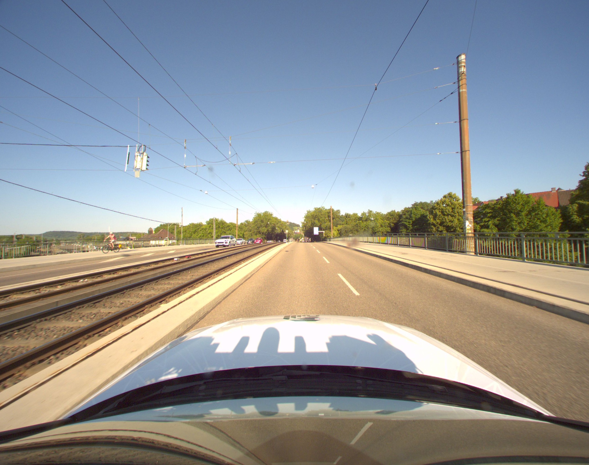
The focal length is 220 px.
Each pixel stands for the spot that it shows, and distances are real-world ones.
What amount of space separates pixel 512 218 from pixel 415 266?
33374 millimetres

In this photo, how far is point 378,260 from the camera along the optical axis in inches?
460

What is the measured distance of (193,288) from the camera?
6258 mm

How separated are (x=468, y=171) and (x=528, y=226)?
29.3 metres

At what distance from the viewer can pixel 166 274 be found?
28.0ft

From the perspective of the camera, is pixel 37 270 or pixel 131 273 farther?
pixel 37 270

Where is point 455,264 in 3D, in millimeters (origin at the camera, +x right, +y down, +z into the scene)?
(6152, 1302, 8614)

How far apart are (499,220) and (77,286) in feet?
149

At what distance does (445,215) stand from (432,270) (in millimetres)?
51051

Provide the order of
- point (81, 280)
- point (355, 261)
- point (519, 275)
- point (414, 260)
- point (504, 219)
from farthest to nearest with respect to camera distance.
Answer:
point (504, 219) > point (355, 261) > point (414, 260) > point (81, 280) > point (519, 275)

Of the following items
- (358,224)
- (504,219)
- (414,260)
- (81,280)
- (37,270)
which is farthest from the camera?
(358,224)

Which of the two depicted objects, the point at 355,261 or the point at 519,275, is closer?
the point at 519,275

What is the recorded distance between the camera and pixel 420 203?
71.5m

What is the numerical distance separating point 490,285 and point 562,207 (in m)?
50.1

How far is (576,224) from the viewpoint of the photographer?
3442cm

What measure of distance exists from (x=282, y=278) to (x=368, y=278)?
2843 millimetres

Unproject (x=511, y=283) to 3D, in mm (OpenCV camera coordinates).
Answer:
(5398, 1298, 5582)

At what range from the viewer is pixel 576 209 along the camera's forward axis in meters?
33.7

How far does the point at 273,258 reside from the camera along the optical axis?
525 inches

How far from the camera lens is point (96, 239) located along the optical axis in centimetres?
2187

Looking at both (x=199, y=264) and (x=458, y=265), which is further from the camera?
(x=199, y=264)

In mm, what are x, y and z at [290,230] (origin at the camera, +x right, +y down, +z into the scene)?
(-1154, -96, 33299)

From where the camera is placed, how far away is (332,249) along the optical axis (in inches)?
784
